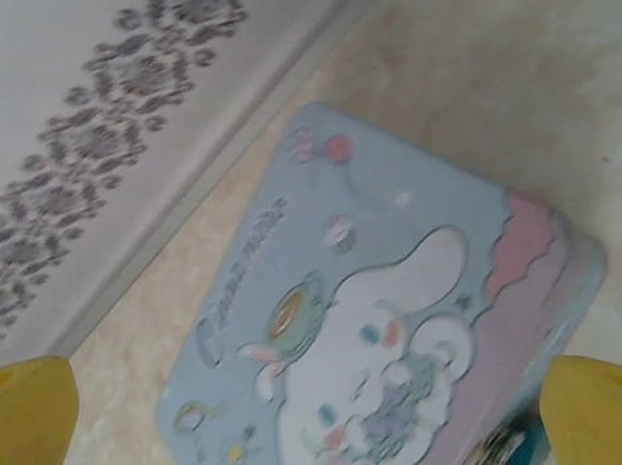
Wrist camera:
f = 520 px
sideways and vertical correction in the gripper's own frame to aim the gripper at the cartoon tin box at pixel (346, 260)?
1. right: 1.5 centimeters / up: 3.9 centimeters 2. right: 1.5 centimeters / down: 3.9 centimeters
2
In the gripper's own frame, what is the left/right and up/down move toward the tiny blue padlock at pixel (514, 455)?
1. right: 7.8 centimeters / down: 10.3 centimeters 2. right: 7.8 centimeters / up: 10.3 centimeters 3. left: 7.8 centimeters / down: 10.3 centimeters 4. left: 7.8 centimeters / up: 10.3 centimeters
1
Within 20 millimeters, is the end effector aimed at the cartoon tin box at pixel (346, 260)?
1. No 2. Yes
1
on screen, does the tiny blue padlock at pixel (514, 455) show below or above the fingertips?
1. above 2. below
2
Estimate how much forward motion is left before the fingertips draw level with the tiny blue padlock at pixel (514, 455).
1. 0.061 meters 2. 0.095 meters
1
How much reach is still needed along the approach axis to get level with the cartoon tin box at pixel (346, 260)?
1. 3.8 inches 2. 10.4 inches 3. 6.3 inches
1
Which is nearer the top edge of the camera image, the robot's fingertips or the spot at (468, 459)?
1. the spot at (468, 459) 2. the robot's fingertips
2
